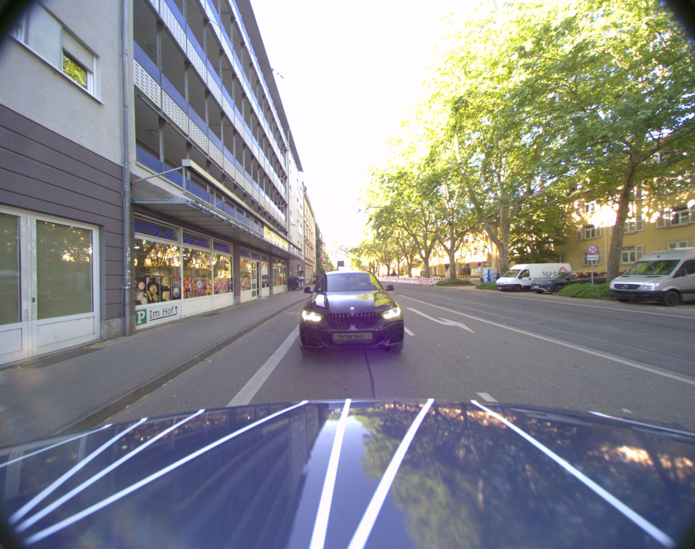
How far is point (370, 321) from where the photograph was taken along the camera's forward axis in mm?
4020

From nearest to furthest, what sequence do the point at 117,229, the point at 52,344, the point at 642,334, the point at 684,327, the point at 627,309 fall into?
the point at 52,344 → the point at 117,229 → the point at 642,334 → the point at 684,327 → the point at 627,309

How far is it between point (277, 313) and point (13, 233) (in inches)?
294

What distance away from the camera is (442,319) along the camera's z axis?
8793 mm

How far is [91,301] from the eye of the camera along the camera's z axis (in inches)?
199

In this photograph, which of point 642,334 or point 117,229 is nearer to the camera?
point 117,229

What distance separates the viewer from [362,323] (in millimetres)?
4310

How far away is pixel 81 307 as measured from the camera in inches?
193

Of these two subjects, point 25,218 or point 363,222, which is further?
point 363,222

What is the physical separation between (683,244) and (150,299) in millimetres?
35153

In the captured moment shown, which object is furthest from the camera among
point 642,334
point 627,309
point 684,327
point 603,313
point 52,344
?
point 627,309

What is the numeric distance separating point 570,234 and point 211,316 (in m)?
38.2

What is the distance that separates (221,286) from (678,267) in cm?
2025

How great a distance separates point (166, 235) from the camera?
8.54m

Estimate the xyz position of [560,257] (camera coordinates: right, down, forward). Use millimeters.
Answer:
(26656, -2476, 30774)

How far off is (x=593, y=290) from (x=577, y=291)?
0.79 metres

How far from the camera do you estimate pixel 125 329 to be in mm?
5562

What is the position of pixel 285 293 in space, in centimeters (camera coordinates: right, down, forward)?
(-573, 143, 2212)

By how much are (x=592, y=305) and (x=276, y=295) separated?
64.5 feet

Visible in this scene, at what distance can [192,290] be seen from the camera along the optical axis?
8549mm

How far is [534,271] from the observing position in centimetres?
2012

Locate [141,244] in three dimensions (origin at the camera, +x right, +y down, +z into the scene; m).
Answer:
(-5.37, -0.84, 6.33)

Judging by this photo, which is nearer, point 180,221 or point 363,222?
point 180,221
